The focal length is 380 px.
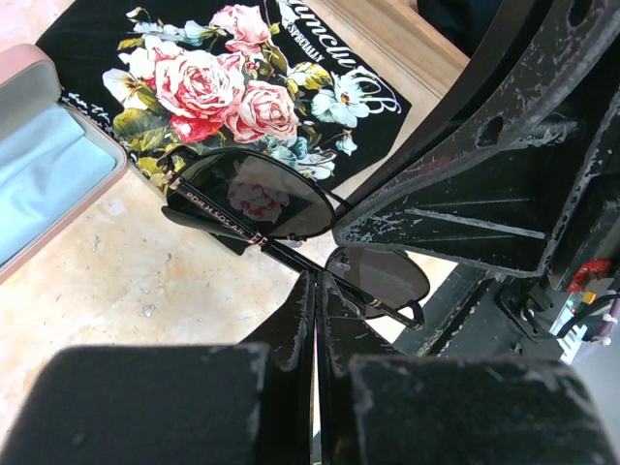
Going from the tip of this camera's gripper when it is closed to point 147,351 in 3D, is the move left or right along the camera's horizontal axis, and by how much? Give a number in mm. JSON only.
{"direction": "left", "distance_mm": 16}

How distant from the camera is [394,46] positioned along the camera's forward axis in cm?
41.8

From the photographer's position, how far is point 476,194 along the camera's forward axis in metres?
0.129

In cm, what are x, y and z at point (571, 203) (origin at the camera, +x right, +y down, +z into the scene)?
(7.4, -0.8, 10.8)

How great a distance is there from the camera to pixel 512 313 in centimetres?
39.6

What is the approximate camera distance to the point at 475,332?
0.380 metres

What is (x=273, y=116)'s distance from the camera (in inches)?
13.63

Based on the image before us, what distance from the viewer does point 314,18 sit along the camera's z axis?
37.9 centimetres

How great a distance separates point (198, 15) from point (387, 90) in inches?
7.62

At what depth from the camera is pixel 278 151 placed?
335 mm

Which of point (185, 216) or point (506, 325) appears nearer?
point (185, 216)

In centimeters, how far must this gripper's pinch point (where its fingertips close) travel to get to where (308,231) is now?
2.2

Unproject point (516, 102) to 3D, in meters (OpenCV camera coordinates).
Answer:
(0.050, -0.033, 0.094)

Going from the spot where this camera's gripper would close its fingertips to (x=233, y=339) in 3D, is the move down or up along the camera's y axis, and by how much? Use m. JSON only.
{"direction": "down", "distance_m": 0.067}

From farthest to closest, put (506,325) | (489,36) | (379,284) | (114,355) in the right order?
(506,325)
(379,284)
(489,36)
(114,355)

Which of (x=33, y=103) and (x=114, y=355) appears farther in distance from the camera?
(x=33, y=103)

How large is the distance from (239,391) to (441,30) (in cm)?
47.1

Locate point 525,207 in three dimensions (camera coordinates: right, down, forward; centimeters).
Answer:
(7.1, -0.9, 12.8)

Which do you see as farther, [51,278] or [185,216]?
[51,278]

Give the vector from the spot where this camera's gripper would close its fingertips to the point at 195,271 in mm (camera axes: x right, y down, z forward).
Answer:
(-98, 12, 157)

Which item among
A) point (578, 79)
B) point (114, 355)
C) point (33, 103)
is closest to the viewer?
point (114, 355)

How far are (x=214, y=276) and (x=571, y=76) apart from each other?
10.90 inches

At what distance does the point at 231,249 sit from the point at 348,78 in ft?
0.688

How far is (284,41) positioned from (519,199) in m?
0.305

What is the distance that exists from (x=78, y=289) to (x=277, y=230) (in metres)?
0.204

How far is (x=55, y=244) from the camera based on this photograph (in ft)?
0.908

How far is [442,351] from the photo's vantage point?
1.182 ft
